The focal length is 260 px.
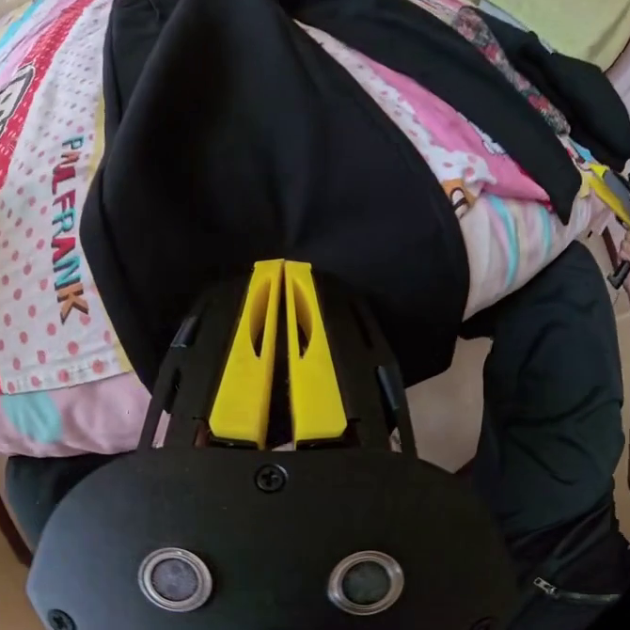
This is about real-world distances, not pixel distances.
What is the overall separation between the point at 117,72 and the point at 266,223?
0.313 metres

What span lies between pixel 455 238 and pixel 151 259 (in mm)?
250

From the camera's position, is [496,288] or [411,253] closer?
[411,253]

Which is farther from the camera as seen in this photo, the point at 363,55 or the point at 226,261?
the point at 363,55

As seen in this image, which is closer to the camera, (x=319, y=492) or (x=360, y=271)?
(x=319, y=492)

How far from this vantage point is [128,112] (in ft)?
0.459

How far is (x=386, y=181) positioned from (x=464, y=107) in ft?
0.828

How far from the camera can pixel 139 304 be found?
0.154 meters

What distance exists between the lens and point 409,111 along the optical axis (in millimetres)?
268

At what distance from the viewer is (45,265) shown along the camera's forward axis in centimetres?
14.1

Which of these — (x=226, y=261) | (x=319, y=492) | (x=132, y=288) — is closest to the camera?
(x=319, y=492)

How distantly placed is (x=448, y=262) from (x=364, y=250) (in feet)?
0.268

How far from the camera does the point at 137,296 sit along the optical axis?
0.501ft

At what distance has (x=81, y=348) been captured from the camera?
0.495ft

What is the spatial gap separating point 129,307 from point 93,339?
0.047 metres

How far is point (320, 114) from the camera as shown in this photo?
0.221 meters

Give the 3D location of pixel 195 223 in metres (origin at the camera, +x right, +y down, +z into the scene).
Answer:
(-0.088, -0.066, 0.173)

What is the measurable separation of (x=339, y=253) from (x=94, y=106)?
330 mm

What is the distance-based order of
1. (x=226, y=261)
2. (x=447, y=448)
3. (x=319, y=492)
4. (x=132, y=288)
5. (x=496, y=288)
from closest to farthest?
(x=319, y=492) → (x=132, y=288) → (x=226, y=261) → (x=496, y=288) → (x=447, y=448)

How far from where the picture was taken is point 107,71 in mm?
177

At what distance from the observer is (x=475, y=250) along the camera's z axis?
240mm

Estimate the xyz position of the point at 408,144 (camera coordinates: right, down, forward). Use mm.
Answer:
(100, -167, 225)

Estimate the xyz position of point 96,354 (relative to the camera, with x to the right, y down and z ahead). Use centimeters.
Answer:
(-16.0, 3.6, 15.5)
